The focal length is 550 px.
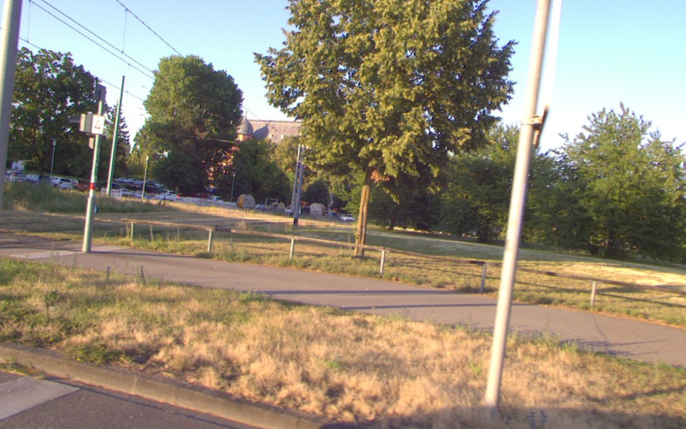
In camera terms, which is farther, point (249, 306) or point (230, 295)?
point (230, 295)

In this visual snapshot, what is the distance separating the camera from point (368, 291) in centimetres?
1066

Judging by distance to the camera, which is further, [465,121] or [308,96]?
[465,121]

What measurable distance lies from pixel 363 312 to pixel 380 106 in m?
7.54

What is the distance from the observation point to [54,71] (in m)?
68.3

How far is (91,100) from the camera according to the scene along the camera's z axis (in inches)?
2869

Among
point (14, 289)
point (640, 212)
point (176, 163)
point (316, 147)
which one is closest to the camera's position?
point (14, 289)

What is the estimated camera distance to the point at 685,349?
8.36 metres

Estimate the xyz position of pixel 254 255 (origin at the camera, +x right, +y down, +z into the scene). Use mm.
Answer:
(-2255, 1012, 14298)

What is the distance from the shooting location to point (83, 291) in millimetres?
6863

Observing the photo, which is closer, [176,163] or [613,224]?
[613,224]

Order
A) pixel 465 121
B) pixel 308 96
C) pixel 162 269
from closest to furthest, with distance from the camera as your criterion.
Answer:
pixel 162 269 < pixel 308 96 < pixel 465 121

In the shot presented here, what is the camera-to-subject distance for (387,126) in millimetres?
13818

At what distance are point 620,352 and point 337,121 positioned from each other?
33.9ft

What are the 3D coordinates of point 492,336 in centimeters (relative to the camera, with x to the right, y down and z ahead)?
(206, 162, 753)

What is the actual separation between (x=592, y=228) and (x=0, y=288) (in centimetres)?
3436

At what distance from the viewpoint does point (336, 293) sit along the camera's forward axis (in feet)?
33.0

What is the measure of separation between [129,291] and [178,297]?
84 cm

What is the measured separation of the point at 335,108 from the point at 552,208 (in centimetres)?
2604

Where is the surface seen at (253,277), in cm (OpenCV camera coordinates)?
(-175, 119, 1095)

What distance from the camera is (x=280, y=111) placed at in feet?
51.8

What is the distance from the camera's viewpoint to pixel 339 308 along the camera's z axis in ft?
27.7

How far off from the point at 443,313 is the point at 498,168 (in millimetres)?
35339
